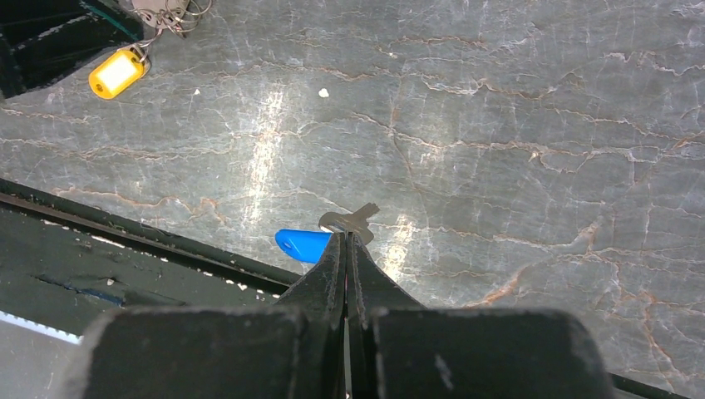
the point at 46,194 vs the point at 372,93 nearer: the point at 372,93
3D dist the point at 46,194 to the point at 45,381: 8 inches
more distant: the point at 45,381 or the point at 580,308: the point at 45,381
